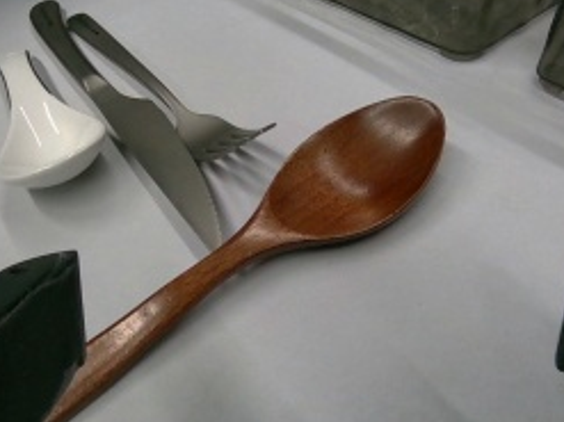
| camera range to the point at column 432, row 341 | 13.2cm |
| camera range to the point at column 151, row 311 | 13.8cm |
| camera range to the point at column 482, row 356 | 12.8cm |
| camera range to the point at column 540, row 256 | 14.6cm |
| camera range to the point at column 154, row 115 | 20.5cm |
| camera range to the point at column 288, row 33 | 24.4cm |
